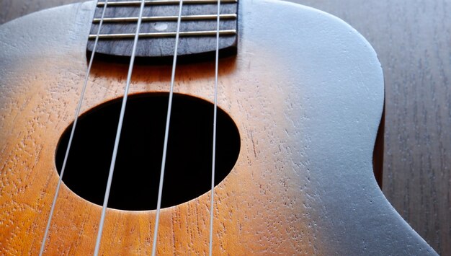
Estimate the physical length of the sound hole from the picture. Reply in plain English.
Judging from the image, the sound hole is about 0.055 meters long.
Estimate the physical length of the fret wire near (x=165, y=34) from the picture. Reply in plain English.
Judging from the image, the fret wire near (x=165, y=34) is about 0.043 meters long.
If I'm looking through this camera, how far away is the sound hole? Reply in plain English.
The depth of the sound hole is 0.255 meters.
